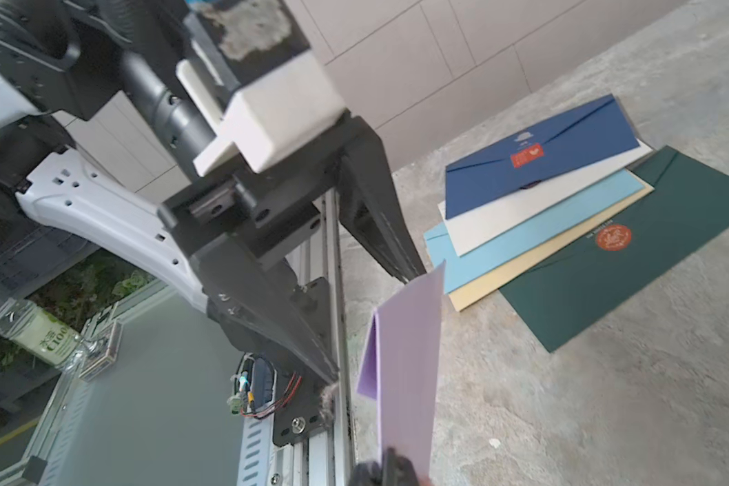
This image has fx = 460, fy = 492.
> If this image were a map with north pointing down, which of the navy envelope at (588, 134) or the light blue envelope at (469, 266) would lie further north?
The light blue envelope
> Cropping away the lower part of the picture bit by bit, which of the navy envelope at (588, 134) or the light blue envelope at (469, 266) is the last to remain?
The navy envelope
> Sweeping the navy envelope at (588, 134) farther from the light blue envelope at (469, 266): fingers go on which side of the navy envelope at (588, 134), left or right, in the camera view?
Left
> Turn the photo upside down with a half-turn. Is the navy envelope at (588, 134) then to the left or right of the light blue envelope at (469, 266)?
Left
